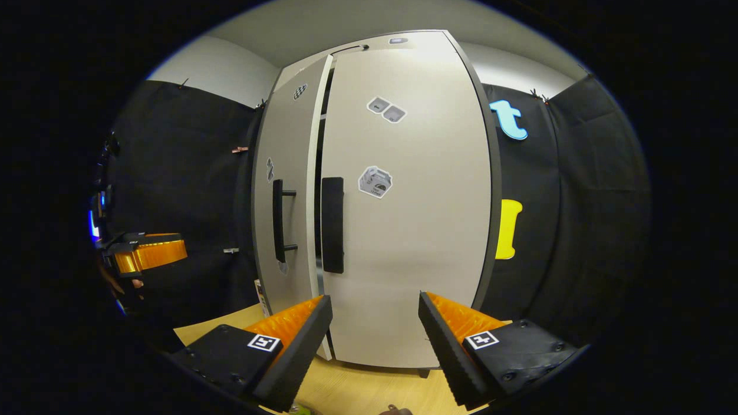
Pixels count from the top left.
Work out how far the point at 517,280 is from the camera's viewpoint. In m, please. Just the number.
0.428
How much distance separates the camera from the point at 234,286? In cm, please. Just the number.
70.0
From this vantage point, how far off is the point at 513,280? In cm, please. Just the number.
43.3
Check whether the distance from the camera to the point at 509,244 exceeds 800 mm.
No.
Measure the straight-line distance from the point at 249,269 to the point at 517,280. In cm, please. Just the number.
115.6
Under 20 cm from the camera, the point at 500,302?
No.
